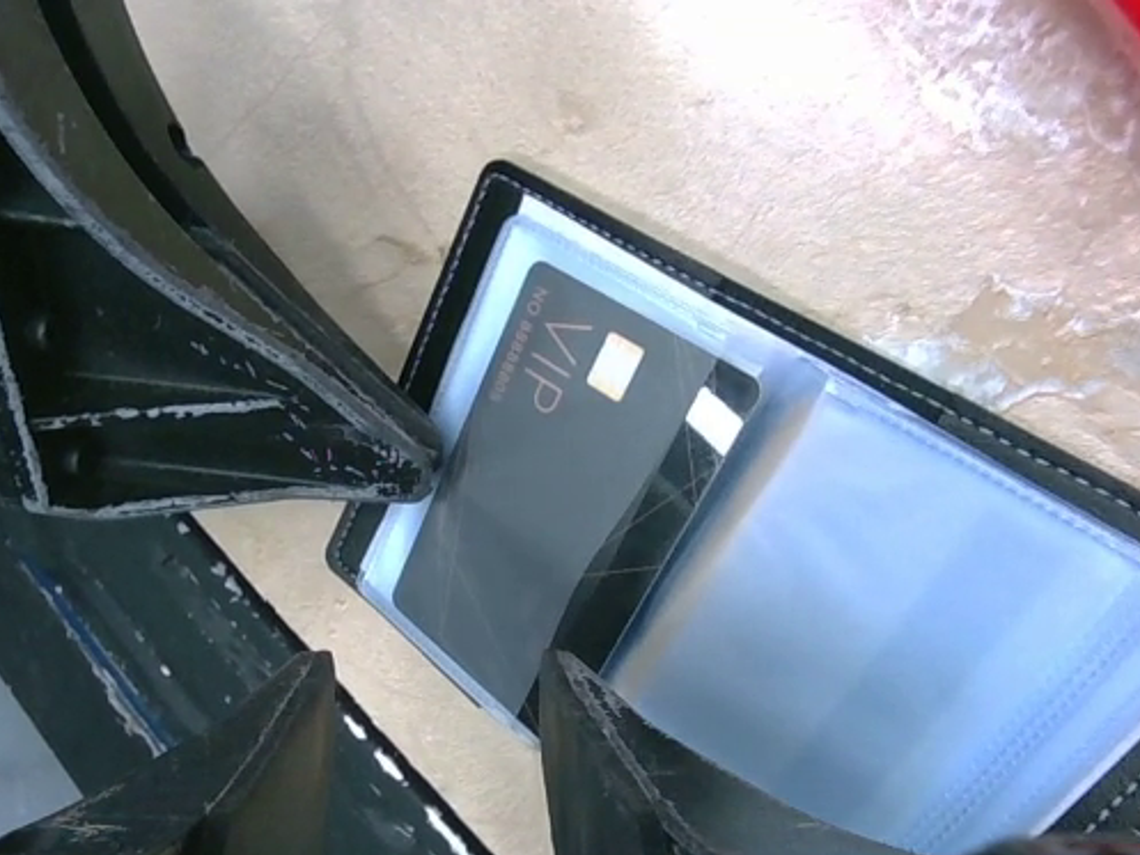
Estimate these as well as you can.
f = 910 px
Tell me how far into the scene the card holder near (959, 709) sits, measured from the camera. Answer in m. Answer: Close to 0.146 metres.
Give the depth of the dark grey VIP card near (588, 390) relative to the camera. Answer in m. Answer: 0.178 metres or so.
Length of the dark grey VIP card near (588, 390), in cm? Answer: 8.5 centimetres end to end.
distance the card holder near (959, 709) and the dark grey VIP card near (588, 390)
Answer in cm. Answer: Somewhere around 8.6 centimetres.
